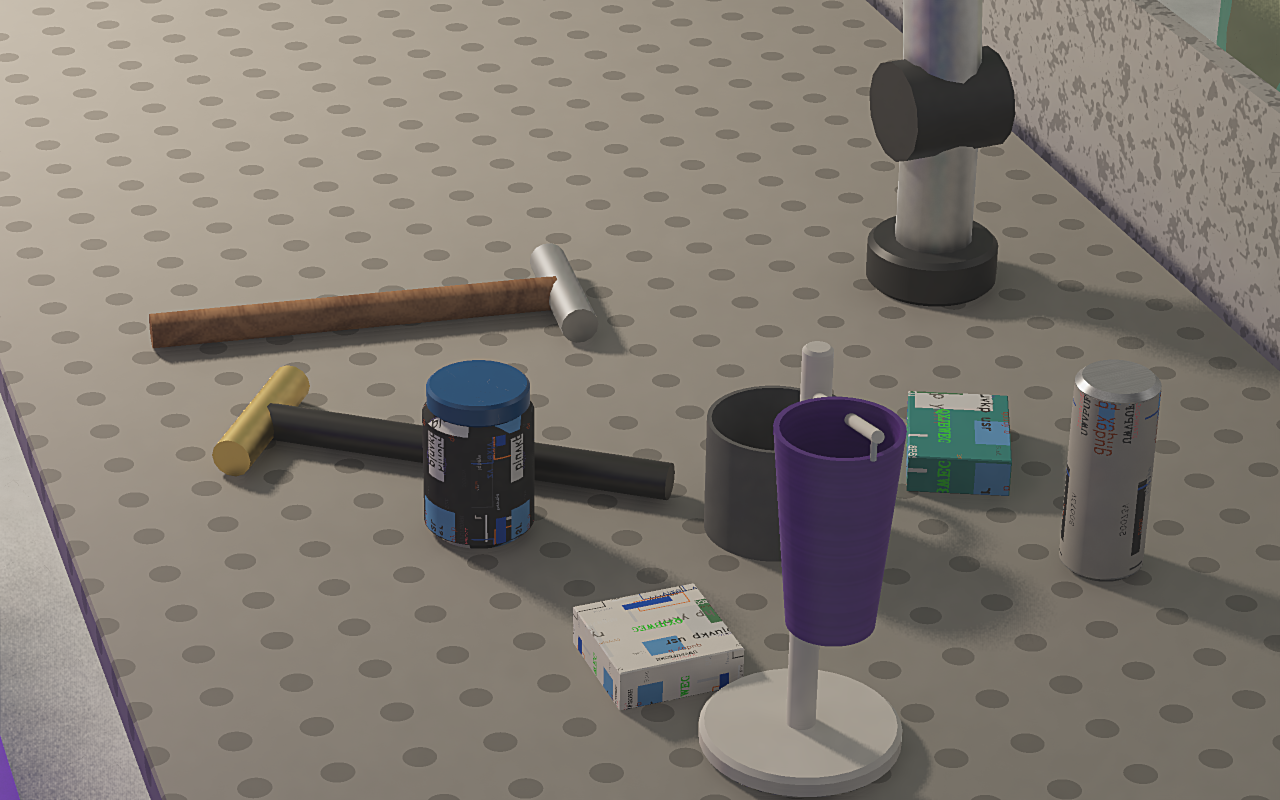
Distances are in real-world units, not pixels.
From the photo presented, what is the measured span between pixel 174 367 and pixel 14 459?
1736 mm

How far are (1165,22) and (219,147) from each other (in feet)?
2.487

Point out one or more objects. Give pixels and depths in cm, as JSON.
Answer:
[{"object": "hammer", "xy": [406, 442], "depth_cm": 210.7}, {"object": "can", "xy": [1109, 469], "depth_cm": 195.9}]

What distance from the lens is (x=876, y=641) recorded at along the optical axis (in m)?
1.938

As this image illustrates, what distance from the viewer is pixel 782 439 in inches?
62.55

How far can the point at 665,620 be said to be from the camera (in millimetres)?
1905

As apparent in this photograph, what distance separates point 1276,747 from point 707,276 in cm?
68.3

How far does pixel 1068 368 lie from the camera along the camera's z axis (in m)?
2.254

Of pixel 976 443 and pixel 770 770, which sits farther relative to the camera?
pixel 976 443

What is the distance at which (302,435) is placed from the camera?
2125 millimetres

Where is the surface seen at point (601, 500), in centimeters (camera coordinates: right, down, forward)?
(-2.5, 6.6, 208.2)

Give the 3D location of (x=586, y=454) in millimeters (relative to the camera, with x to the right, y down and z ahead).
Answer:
(-35, 36, 2083)

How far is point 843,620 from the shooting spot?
5.332ft

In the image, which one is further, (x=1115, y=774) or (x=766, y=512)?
(x=766, y=512)

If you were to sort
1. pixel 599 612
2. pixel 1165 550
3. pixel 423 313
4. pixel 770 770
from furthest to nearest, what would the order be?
pixel 423 313
pixel 1165 550
pixel 599 612
pixel 770 770

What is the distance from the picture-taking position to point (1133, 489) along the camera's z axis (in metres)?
1.969

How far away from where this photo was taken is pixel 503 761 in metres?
1.821

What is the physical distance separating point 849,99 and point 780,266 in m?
0.327
